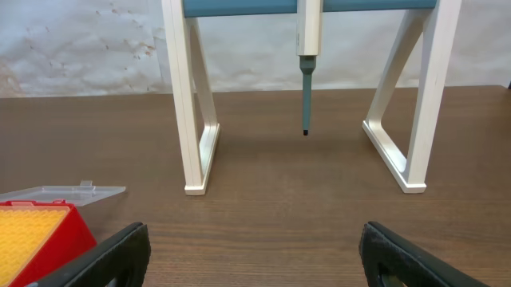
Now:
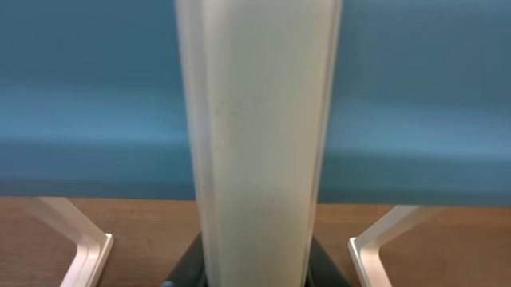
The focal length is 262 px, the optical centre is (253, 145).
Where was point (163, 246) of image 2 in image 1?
[249, 130]
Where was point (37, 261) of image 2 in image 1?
hidden
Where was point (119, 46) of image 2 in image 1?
out of view
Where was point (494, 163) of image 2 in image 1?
out of view
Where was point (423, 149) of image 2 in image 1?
out of view
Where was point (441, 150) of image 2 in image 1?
out of view
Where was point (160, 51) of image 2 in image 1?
out of view
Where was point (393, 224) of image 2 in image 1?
[388, 87]
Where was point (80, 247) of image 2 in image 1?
[205, 124]
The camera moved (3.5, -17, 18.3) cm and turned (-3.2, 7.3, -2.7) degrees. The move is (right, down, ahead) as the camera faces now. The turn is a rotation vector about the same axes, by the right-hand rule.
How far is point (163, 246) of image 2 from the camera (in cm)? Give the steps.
In image 1: (249, 130)
Lens distortion: small
With the camera's turn undone = (249, 130) rotated by (3.2, -7.3, 2.7) degrees = (216, 114)
Parallax in y = 114 - 246 = -132 px
Pixels from centre = 114 - 145 = -31 px
Depth = (focal length * move down - pixels from centre * move ahead) / parallax = (262 * (-17) - (-31) * 18.3) / (-132) = (-4454 - (-567.3)) / (-132) = -3886.7 / (-132) = 29.4 cm
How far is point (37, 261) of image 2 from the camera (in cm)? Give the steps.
In image 1: hidden, so can't triangulate
Estimated depth ~ 26.8 cm
